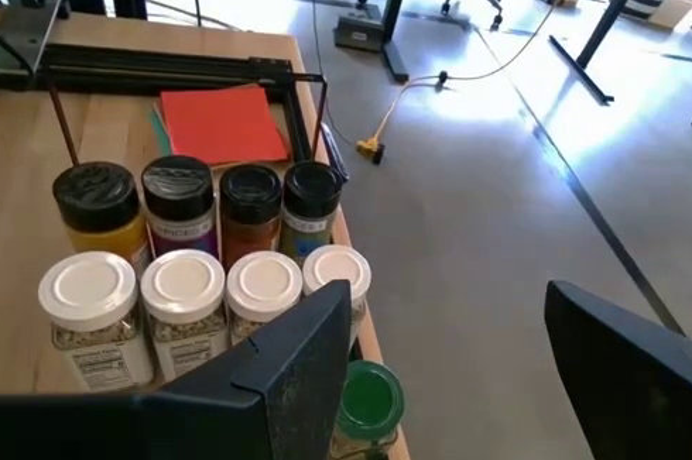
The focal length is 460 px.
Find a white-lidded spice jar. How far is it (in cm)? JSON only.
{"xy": [184, 280], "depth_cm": 26.4}
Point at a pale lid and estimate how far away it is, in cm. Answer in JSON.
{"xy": [86, 287], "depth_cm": 24.6}
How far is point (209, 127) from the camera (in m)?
0.545
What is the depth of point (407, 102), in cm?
220.9
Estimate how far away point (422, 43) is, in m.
2.683
